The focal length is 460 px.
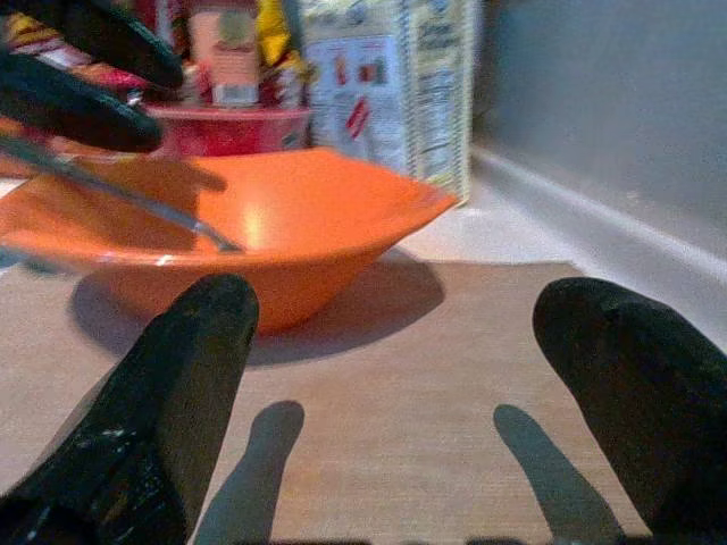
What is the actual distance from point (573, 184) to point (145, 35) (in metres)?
0.289

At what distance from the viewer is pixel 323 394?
0.535ft

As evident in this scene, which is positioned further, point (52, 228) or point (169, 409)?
point (52, 228)

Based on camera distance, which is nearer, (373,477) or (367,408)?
(373,477)

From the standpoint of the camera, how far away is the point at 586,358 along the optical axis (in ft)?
0.275

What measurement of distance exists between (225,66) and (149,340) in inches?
12.96

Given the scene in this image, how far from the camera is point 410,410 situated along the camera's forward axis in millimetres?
157

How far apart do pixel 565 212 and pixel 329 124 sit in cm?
22.0

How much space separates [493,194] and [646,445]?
0.402m

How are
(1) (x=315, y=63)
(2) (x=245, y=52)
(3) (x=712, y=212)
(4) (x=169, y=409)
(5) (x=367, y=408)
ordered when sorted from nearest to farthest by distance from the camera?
(4) (x=169, y=409)
(5) (x=367, y=408)
(3) (x=712, y=212)
(2) (x=245, y=52)
(1) (x=315, y=63)

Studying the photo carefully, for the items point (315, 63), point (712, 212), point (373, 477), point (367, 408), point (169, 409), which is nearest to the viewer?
point (169, 409)

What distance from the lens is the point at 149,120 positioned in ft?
0.604

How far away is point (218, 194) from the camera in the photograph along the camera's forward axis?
25.7 cm

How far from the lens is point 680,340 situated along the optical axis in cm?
6.8

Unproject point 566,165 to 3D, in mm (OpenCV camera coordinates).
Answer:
(155, -79, 347)

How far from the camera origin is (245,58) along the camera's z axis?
351 millimetres

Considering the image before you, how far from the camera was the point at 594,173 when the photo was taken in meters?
0.310

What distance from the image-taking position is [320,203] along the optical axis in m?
0.267

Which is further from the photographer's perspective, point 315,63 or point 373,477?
point 315,63

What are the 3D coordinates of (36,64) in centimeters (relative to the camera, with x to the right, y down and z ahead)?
(-11.4, -7.2, 16.1)

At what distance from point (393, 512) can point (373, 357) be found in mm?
73

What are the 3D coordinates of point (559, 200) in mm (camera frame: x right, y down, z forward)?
(147, -51, 341)

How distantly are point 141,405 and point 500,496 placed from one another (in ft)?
0.338
